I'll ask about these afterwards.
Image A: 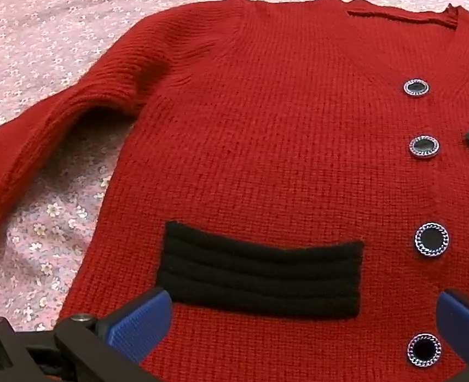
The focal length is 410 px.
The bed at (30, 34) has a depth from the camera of 18.2 inches.
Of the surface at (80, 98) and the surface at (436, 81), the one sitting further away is the surface at (436, 81).
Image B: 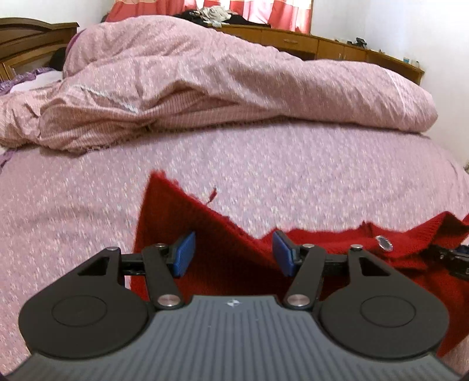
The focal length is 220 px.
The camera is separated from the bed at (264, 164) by 15.7 inches.
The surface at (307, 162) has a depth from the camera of 16.2 inches.
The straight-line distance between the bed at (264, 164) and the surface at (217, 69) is 9.3 inches.
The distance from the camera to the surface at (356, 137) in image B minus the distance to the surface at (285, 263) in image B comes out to 16.2 inches.
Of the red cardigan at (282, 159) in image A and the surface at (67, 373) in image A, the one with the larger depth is the red cardigan at (282, 159) in image A.
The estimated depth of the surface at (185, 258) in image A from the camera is 9.5 inches.
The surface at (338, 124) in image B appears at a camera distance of 22.4 inches.
